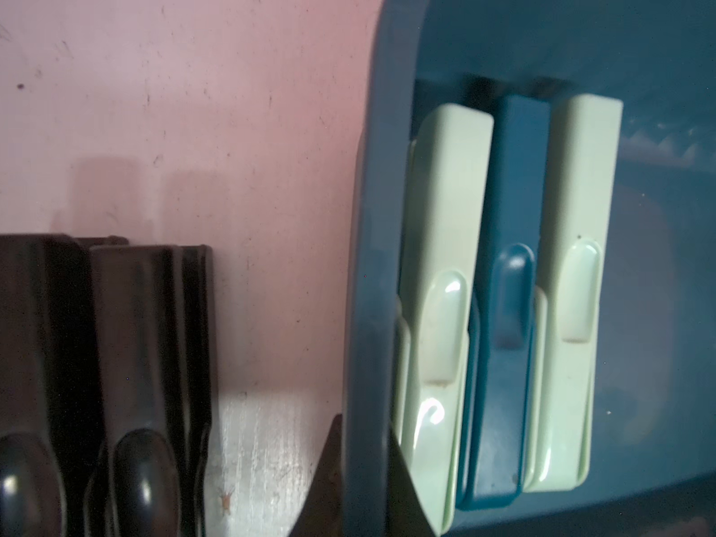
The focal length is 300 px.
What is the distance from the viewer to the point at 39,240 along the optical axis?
7.2 cm

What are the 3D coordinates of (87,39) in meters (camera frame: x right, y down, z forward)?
(-0.093, -0.074, 0.100)

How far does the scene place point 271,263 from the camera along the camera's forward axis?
4.69 inches

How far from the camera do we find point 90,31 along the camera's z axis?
3.95 inches

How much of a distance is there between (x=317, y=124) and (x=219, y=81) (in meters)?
0.039

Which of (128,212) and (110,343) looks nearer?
(110,343)

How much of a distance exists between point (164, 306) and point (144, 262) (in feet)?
0.039

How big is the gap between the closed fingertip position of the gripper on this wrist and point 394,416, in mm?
17

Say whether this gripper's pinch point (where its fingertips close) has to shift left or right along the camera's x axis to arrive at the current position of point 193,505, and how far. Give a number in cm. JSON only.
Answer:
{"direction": "left", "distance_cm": 4.7}

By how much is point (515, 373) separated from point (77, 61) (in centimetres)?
18.6

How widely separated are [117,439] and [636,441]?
0.746 ft

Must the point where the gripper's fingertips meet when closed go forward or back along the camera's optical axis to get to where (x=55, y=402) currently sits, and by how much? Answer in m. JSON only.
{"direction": "back", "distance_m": 0.021}

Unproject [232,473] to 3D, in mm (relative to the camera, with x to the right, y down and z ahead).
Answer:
(-50, 76, 119)

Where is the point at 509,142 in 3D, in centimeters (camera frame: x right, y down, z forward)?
(5.3, -4.1, 10.6)

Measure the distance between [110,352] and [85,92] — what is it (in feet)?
0.283

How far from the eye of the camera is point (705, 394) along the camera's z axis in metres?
0.173

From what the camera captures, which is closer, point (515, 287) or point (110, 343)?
point (110, 343)

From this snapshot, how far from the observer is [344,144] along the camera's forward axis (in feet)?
0.408

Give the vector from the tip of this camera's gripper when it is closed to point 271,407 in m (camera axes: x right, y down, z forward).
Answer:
(-0.033, 0.004, 0.026)

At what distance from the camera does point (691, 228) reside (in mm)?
162

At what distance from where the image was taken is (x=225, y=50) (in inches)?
4.39

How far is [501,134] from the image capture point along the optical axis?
107 mm

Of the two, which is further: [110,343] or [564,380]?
[564,380]

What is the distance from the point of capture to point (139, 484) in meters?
0.079

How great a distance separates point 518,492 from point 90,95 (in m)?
0.208
